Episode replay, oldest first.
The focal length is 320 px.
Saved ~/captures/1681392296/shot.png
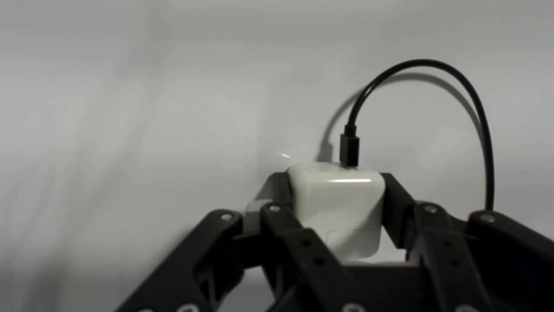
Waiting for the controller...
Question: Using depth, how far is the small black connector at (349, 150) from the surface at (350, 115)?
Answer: 20 mm

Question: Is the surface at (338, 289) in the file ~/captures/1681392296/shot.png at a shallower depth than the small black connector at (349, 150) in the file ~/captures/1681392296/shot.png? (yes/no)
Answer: yes

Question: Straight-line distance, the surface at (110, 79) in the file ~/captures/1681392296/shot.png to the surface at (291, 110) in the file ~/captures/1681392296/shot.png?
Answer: 85 mm

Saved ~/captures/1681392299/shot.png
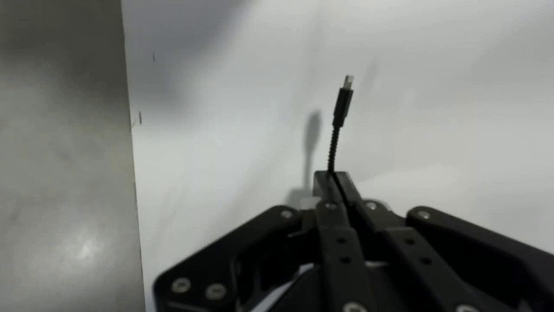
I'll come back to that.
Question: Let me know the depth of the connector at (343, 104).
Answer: 155 mm

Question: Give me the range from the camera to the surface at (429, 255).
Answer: 92 mm

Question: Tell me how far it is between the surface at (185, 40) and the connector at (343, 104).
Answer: 101 mm

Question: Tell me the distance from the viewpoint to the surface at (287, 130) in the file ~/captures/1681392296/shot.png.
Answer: 169 mm

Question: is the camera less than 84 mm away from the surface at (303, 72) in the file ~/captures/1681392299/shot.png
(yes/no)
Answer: no

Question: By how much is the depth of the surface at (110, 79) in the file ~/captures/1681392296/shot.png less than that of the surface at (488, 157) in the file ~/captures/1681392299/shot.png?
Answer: 59 mm

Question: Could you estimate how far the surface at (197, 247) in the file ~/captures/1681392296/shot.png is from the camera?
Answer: 100 mm

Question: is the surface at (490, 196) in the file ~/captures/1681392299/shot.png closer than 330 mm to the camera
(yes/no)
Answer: yes

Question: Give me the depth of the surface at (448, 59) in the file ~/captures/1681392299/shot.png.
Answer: 189 mm

